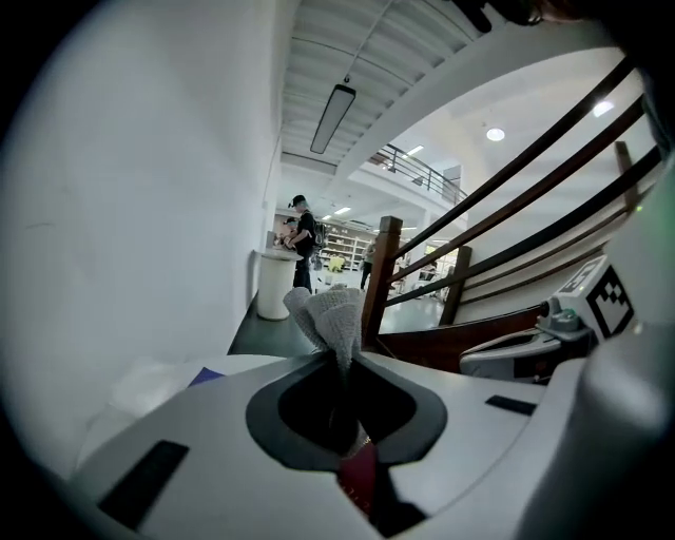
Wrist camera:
Question: camera to the point at [404, 180] distance pls
[1] 6.7 feet [2] 10.9 feet [3] 28.8 feet [4] 17.7 feet
Answer: [2] 10.9 feet

Question: what depth is the point at [349, 177] at
[1] 20.5 feet [2] 9.8 feet [3] 42.8 feet
Answer: [2] 9.8 feet

Question: Can you tell how far the cloth at pixel [332, 314] is from the camera?
[1] 0.6 feet [2] 0.3 feet
Answer: [2] 0.3 feet

